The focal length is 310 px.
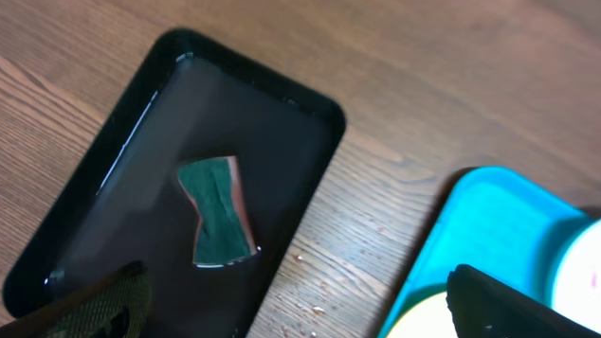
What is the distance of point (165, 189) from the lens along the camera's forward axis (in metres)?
0.287

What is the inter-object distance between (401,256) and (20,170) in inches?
14.53

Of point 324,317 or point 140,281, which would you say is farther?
point 324,317

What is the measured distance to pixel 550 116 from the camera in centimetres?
33.8

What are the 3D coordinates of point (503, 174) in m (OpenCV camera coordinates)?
(0.204, 0.006, 0.306)

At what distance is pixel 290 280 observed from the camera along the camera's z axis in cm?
28.9

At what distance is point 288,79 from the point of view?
273 millimetres

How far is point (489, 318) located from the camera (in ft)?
0.250

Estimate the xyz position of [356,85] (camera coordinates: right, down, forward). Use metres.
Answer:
(0.059, -0.088, 0.324)

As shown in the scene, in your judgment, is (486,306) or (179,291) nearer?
(486,306)

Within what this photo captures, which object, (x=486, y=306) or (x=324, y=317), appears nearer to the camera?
(x=486, y=306)

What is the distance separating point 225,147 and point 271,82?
0.077 m

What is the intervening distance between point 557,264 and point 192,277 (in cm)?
34.8

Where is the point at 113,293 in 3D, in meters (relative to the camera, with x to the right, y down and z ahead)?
(-0.047, 0.031, 0.076)

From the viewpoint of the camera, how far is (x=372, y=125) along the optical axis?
1.046 ft

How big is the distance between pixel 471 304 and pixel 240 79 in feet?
0.911

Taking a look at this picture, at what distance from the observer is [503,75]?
1.120 feet

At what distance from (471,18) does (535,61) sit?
8.7cm

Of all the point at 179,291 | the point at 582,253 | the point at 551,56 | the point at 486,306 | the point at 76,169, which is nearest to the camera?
the point at 486,306

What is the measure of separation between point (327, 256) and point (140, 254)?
17.2cm

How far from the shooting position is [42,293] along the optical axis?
0.259m

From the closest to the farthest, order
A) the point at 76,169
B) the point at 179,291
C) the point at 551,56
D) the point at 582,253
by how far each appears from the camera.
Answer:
the point at 76,169 < the point at 179,291 < the point at 582,253 < the point at 551,56

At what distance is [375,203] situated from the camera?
0.307m
